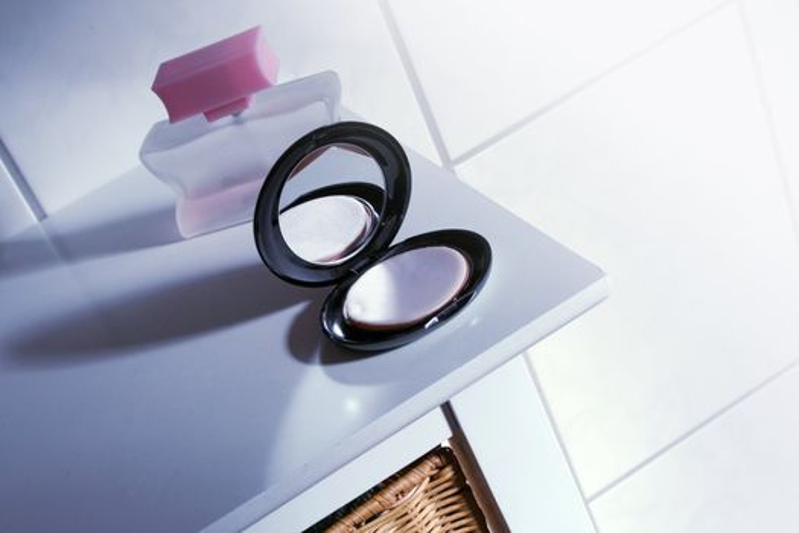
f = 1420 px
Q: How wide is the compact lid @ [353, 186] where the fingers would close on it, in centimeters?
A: About 7.0 centimetres
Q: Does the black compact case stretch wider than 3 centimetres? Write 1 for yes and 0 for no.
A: 1
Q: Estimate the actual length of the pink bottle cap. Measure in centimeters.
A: About 5.2 centimetres
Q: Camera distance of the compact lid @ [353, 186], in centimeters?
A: About 59.3 centimetres
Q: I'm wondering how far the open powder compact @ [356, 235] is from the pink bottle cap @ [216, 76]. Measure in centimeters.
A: About 9.8 centimetres
